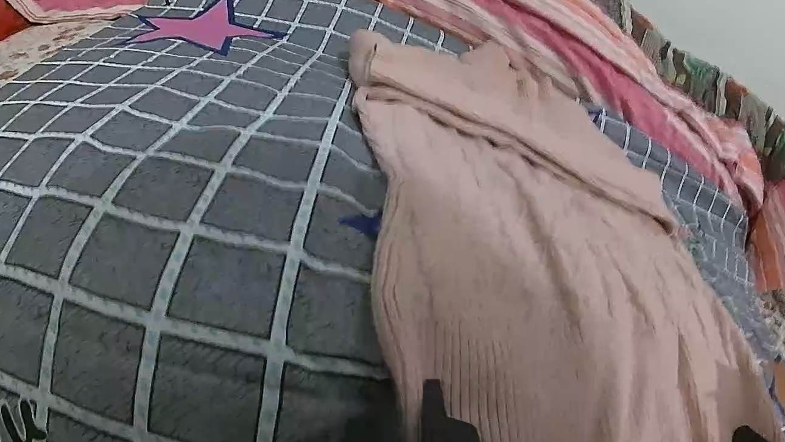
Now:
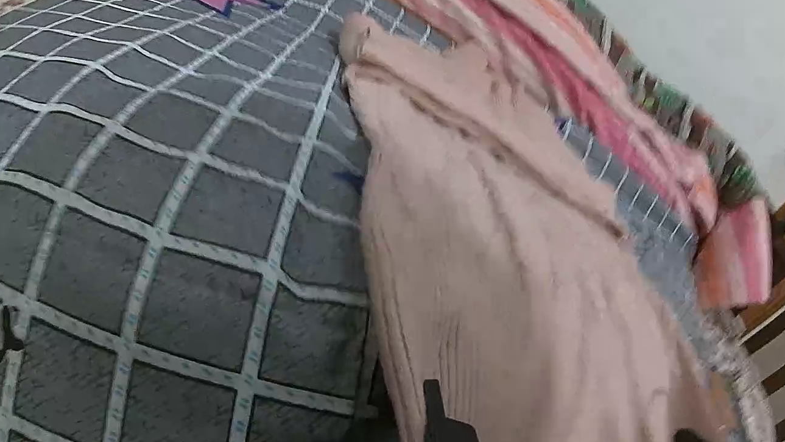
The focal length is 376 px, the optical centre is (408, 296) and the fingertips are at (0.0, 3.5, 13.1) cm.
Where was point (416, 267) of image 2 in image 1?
[443, 315]
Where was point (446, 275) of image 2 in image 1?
[480, 318]
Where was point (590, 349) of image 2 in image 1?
[644, 362]
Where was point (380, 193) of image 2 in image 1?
[399, 233]
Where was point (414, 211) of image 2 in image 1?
[438, 247]
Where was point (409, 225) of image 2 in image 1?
[433, 265]
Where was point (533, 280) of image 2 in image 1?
[579, 299]
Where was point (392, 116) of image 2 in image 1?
[410, 139]
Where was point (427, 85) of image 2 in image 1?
[445, 98]
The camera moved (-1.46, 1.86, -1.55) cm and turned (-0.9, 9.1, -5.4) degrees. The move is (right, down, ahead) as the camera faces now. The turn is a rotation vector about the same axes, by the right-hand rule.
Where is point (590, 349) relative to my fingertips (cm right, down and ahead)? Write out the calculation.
In image 1: (644, 362)
Lens distortion: too large to triangulate
Depth ≈ 19.0 cm
Right of the camera ≈ 10.1 cm
Down from the camera ≈ 2.9 cm
Offset = (right, down, depth) - fingertips = (10.1, 2.9, 19.0) - (0.0, 3.5, 13.1) = (10.1, -0.6, 5.9) cm
If I closed now, would that point be between the fingertips? no
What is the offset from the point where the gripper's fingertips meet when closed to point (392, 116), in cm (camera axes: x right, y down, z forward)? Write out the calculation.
In image 1: (410, 139)
Lens distortion: small
With the camera's turn undone = (410, 139) rotated by (0.9, -9.1, 5.4) degrees = (365, 129)
Shift in x = 365 - 392 = -27 px
Pixels from centre = 365 - 408 = -43 px
Depth = (focal length × move right - pixels from centre × move ahead) / shift = (376 × (-1.46) - (-43) × (-1.55)) / (-27) = (-548.96 - 66.65) / (-27) = -615.61 / (-27) = 22.8 cm
Right of the camera ≈ -1.0 cm
Down from the camera ≈ -11.9 cm
Offset = (right, down, depth) - fingertips = (-1.0, -11.9, 22.8) - (0.0, 3.5, 13.1) = (-1.0, -15.4, 9.7) cm
If I closed now, would that point be between the fingertips? no
